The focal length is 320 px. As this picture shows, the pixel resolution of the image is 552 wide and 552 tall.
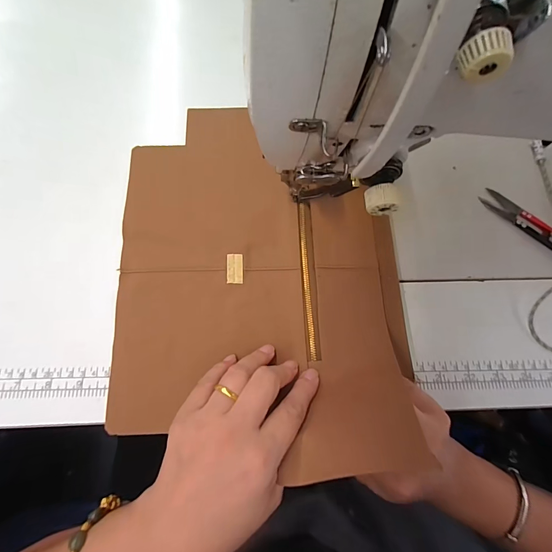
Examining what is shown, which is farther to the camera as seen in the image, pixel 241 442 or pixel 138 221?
pixel 138 221

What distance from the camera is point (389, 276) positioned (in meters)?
0.302

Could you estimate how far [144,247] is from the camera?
295 mm

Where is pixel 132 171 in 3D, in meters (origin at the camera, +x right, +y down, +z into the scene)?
(-0.144, -0.105, 0.313)

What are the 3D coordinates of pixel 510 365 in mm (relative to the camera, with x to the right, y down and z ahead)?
(206, 78, 291)

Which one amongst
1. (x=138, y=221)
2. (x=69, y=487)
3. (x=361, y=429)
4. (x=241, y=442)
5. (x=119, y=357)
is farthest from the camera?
(x=69, y=487)

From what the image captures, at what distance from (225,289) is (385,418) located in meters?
0.162

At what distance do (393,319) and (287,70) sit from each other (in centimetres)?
22.9

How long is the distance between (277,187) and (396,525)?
422 mm

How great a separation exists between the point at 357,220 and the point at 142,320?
0.719 ft

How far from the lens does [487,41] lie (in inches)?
3.85

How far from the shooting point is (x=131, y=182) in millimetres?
309

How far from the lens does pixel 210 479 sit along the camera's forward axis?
0.666ft

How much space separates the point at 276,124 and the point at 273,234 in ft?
0.485

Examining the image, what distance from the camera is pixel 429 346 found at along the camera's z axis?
0.957 ft

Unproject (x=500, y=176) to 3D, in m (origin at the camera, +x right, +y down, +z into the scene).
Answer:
(0.233, -0.104, 0.336)

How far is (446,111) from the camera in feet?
0.501

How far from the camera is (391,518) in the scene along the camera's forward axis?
15.84 inches

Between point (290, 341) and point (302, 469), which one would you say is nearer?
point (302, 469)

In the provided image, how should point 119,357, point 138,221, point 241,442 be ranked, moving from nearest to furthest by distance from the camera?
point 241,442, point 119,357, point 138,221

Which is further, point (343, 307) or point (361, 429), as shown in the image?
point (343, 307)

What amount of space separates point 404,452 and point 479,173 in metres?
0.281

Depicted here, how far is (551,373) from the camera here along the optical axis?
0.292 m
